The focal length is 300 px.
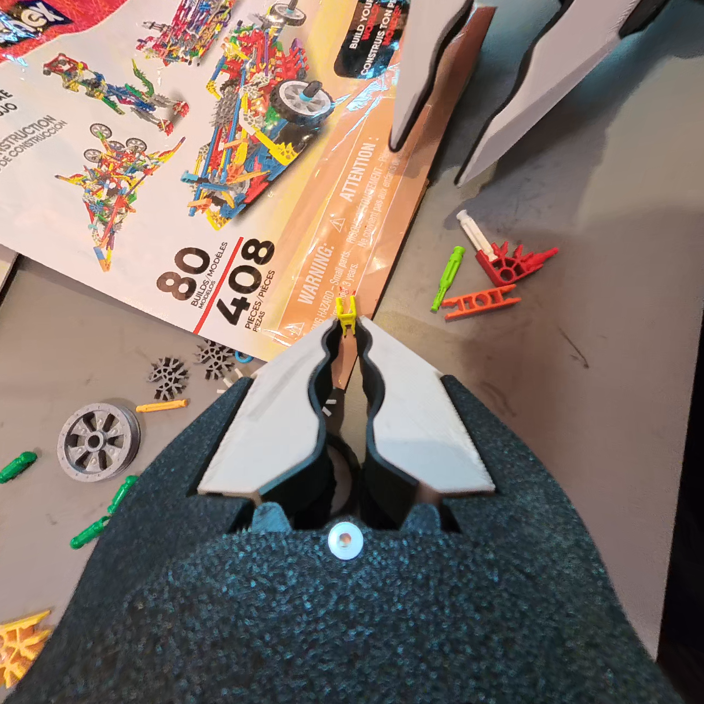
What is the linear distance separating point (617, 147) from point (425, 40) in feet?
0.440

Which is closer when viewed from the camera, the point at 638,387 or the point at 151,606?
the point at 151,606

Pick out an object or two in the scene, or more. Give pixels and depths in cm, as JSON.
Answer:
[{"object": "grey wheel", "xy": [99, 442], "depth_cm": 15.2}, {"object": "red connector", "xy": [510, 263], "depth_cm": 15.6}, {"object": "printed plastic bag", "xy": [190, 190], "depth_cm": 17.0}, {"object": "orange connector", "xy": [480, 303], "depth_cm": 15.6}, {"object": "green rod", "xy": [447, 276], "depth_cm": 15.6}, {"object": "small yellow clip connector", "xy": [348, 317], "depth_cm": 14.3}]

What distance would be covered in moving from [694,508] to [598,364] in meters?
0.081

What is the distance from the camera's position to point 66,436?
14.9cm

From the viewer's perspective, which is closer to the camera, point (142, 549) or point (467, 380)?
point (142, 549)

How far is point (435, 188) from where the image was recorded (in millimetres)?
170

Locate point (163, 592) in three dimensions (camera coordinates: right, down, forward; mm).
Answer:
(-29, 37, 45)

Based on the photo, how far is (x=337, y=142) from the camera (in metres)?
0.167

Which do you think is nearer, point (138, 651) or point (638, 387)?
point (138, 651)

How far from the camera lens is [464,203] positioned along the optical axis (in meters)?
0.168

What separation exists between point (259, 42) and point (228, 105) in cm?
4.9

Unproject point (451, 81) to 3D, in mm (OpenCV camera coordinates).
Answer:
(58, -158, 172)

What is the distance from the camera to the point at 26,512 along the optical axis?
0.149m

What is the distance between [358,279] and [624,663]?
139mm

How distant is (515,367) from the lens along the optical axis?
14.9 cm

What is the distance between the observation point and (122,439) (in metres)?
0.153

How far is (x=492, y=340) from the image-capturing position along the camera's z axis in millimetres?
153
